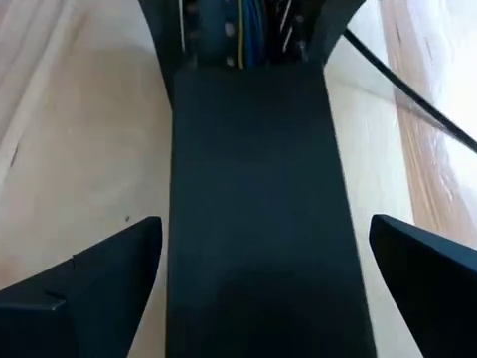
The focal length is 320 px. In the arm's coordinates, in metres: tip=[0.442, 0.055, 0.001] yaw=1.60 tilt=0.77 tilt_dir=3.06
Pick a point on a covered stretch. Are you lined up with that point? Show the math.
Covered stretch: at (258, 199)
Spot straight below the gripper: (279, 234)
Gap right in the picture ~ -0.010 m
Gap up in the picture ~ 0.004 m
Picture right, in the arm's axes = (cos(yaw), sin(yaw)) = (cos(1.60), sin(1.60)) = (-0.029, 1.000)
Picture up, in the arm's axes = (-sin(yaw), cos(yaw)) = (-1.000, -0.029)
Move = gap right * picture right + gap up * picture up = -0.010 * (-0.029, 1.000) + 0.004 * (-1.000, -0.029) = (-0.004, -0.010) m
Goal = tip + move = (0.442, 0.055) + (-0.004, -0.010) = (0.438, 0.045) m
Distance to move = sqrt((-0.004)**2 + (-0.010)**2) = 0.011 m
Lined up (within 0.02 m)? 0.011 < 0.02, so yes
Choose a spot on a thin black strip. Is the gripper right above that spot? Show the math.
Thin black strip: at (445, 120)
Spot straight below the gripper: (279, 234)
Gap right in the picture ~ 0.103 m
Gap up in the picture ~ 0.075 m
Picture right, in the arm's axes = (cos(yaw), sin(yaw)) = (cos(1.60), sin(1.60)) = (-0.029, 1.000)
Picture up, in the arm's axes = (-sin(yaw), cos(yaw)) = (-1.000, -0.029)
Move = gap right * picture right + gap up * picture up = 0.103 * (-0.029, 1.000) + 0.075 * (-1.000, -0.029) = (-0.078, 0.101) m
Goal = tip + move = (0.442, 0.055) + (-0.078, 0.101) = (0.364, 0.156) m
Distance to move = sqrt((-0.078)**2 + 0.101**2) = 0.128 m
Lined up (within 0.02 m)? 0.128 >= 0.02, so no
